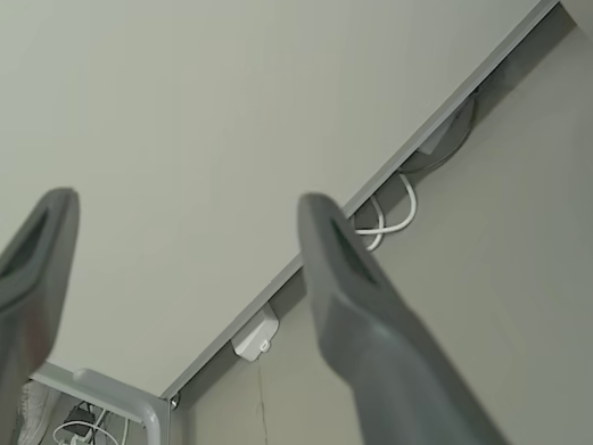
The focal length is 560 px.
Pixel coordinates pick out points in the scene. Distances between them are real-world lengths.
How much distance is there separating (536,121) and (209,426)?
732 millimetres

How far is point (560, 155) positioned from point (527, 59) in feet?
0.608

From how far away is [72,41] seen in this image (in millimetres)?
640

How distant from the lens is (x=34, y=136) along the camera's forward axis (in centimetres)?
70.0

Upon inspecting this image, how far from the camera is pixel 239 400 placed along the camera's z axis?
99.3cm

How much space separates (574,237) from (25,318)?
67.1 centimetres

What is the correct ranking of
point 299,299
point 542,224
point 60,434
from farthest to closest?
point 60,434
point 299,299
point 542,224

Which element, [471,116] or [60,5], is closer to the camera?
[60,5]

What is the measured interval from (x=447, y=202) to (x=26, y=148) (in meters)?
0.591

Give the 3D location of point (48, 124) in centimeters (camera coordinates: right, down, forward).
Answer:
(-33.1, -13.0, 69.6)

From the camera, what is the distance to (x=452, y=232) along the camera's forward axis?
0.797m

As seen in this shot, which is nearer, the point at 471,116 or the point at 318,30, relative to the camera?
the point at 318,30

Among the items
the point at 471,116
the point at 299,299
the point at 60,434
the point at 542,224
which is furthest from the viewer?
the point at 60,434

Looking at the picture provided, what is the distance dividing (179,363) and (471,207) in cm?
56.4

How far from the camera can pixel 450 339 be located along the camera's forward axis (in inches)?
28.30

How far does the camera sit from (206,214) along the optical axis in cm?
83.0

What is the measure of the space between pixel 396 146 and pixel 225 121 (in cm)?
24.8

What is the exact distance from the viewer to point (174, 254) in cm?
86.2

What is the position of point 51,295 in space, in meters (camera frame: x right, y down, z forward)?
(-0.038, 0.012, 0.084)

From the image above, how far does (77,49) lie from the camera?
647 mm

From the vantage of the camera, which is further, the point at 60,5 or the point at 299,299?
the point at 299,299

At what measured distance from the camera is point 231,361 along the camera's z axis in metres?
1.078

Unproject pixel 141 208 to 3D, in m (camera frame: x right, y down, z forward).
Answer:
(-0.229, -0.019, 0.801)
